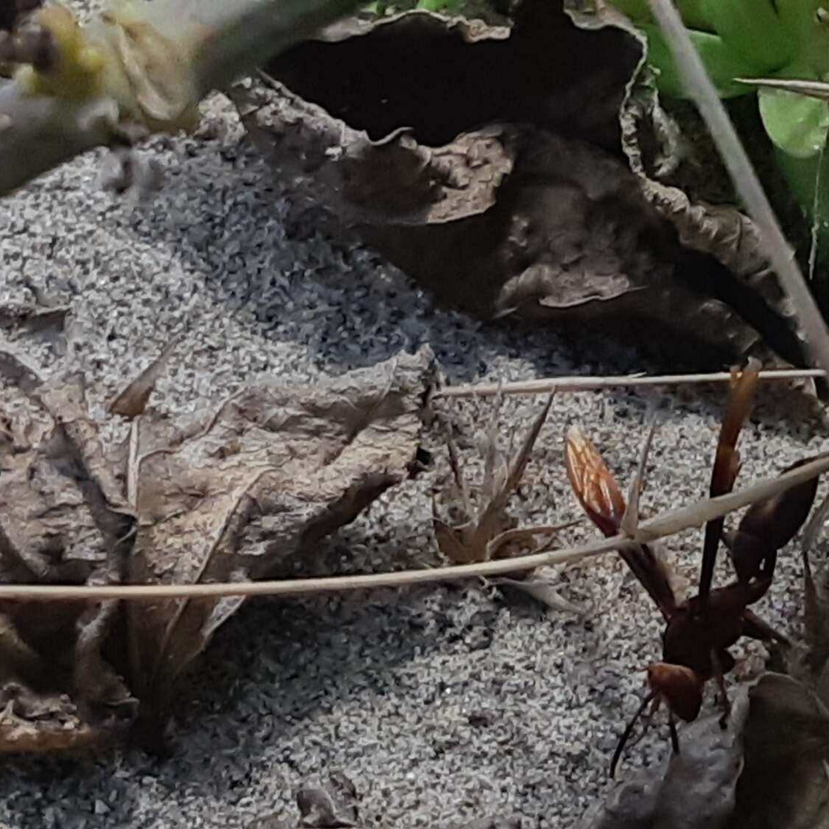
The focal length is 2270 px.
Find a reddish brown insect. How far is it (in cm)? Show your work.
Pixel: (708, 605)
Opposite edges: (675, 744), (736, 368)
Apparent size = √((736 − 675)² + (744 − 368)²) = 381 px
Physical size ≈ 2.4 cm
Distance from the camera = focal length × physical size / apparent size = 2270 × 2.4 / 381 = 14.3 cm
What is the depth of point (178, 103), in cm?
10.9
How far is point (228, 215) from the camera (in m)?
0.178
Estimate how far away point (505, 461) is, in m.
0.161
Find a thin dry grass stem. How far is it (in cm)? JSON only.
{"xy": [669, 383], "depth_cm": 16.2}
